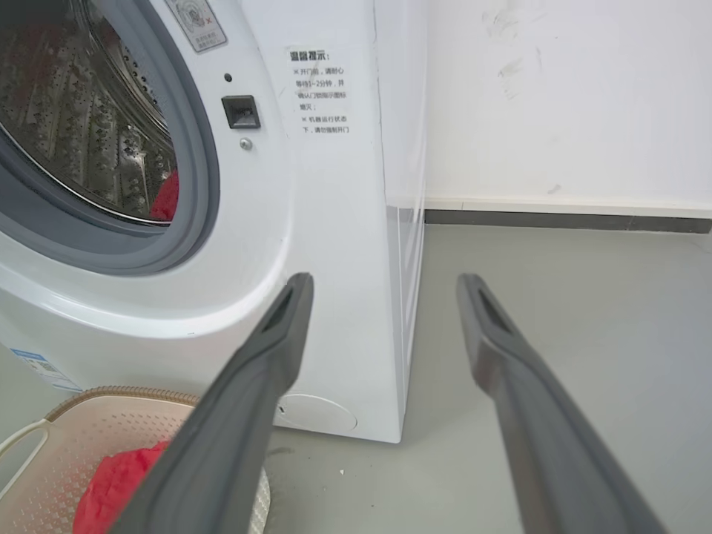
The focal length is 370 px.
1. Which is closer to where the photo was taken from, point x=463, y=463 or point x=606, y=210?
point x=463, y=463
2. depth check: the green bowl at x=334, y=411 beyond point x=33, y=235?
not in view
3. Point to the dark baseboard, then give the depth in m.
x=567, y=221, 0.853 m
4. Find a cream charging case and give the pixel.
no cream charging case in this image
